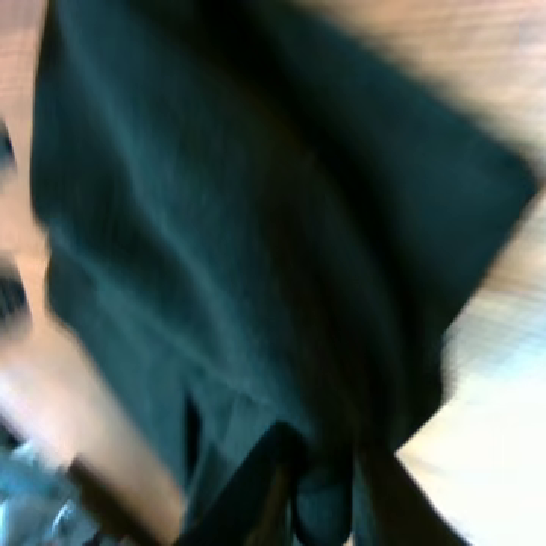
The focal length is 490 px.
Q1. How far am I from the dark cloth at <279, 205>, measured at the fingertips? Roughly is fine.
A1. Around 0.08m.

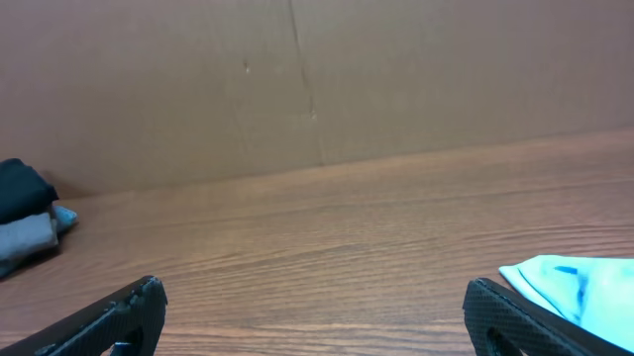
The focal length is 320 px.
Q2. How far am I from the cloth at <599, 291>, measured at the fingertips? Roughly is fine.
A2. Around 0.25m.

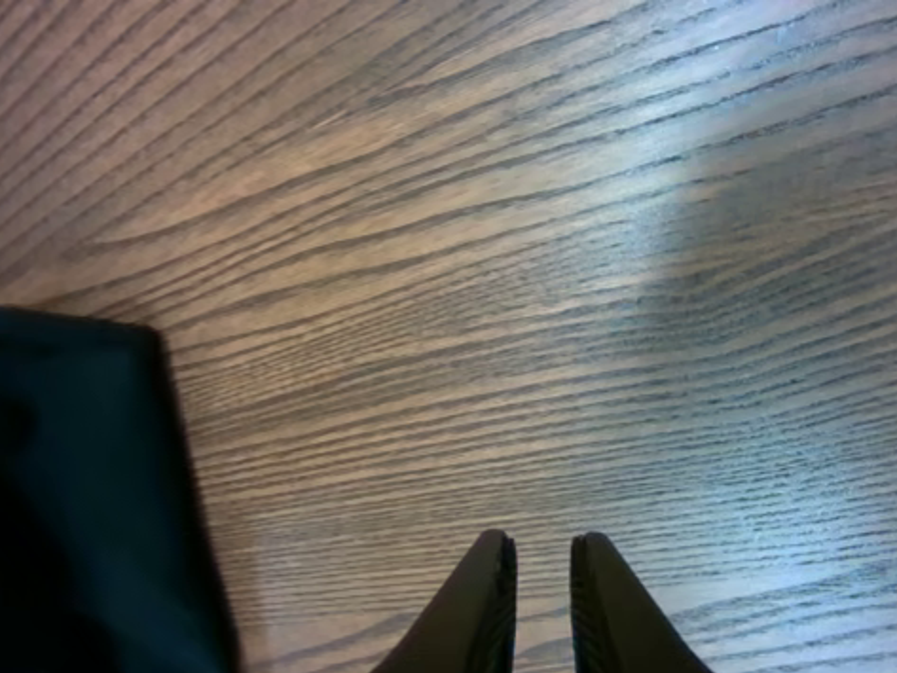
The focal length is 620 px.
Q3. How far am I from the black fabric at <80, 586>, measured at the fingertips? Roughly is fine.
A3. Around 0.24m.

